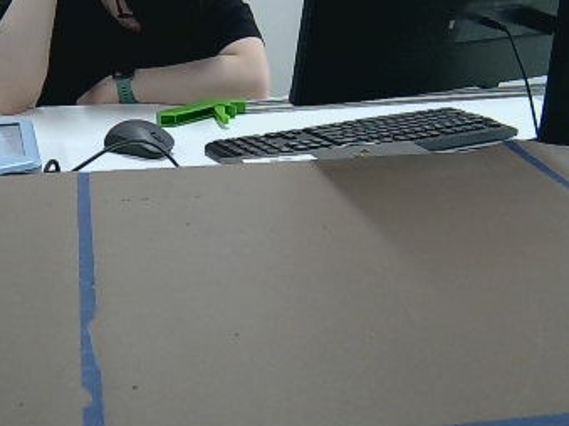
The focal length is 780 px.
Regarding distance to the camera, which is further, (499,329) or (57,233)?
(57,233)

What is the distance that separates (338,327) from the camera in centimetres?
43.9

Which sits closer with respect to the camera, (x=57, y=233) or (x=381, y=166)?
(x=57, y=233)

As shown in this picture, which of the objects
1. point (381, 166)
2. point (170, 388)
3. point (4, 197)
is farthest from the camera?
point (381, 166)

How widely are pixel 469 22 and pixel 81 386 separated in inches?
24.17

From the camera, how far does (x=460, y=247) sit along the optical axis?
0.550 m

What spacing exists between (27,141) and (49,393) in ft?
2.260

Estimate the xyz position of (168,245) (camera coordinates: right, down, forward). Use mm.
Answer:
(-80, 23, 533)

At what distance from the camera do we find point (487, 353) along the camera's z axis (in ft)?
1.386

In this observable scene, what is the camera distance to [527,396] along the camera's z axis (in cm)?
38.6

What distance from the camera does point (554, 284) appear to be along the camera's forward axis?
0.503 m

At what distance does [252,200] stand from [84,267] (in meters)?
0.172

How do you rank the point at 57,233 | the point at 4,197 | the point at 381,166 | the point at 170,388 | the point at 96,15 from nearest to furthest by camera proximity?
the point at 170,388, the point at 57,233, the point at 4,197, the point at 381,166, the point at 96,15

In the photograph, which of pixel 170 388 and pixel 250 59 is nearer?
pixel 170 388

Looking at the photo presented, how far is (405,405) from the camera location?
14.69 inches

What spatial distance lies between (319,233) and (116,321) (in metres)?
0.184

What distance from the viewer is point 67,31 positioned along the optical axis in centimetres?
130.9

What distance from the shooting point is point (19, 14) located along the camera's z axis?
1.206 metres

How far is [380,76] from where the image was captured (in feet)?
2.634

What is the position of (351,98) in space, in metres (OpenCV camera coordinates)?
(0.065, -0.114, 0.796)

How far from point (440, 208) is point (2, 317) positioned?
0.345m

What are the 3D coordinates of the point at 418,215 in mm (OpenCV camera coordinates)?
(100, 2, 606)

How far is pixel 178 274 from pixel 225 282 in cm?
3.3
